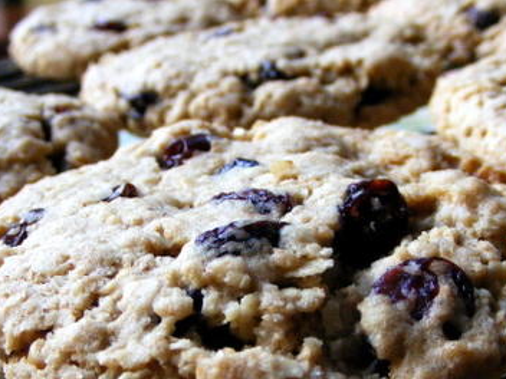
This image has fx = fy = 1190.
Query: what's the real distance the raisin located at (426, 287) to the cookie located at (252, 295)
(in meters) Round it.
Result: 0.02 m.
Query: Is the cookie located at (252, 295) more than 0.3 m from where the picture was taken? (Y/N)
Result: N.
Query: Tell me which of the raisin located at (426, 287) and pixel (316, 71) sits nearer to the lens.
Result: The raisin located at (426, 287).
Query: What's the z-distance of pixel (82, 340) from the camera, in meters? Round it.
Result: 0.14 m.
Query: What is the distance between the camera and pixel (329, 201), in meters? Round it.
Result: 0.16 m.
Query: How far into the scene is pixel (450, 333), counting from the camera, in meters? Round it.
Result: 0.14 m.
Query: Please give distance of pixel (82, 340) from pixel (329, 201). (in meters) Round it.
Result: 0.04 m.
